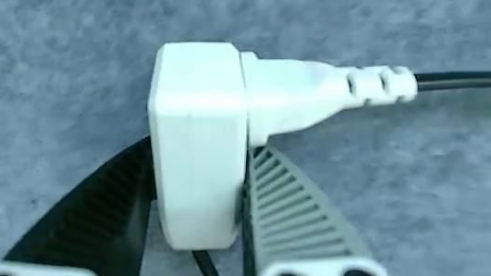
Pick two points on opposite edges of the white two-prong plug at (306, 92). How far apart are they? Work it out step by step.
Actual span ≈ 3.9 cm
Edges: (247, 99), (416, 81)
Span in pixels = √((416 − 247)² + (99 − 81)²) = 170 px
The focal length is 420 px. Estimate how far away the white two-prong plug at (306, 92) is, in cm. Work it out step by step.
Distance from the camera = focal length × actual span / span in pixels = 420 × 3.9 / 170 = 9.6 cm
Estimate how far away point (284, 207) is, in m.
0.092
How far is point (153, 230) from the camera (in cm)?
13.8
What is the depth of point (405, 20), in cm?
10.3
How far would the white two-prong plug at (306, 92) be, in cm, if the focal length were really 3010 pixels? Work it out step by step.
Distance from the camera = focal length × actual span / span in pixels = 3010 × 3.9 / 170 = 69.1 cm
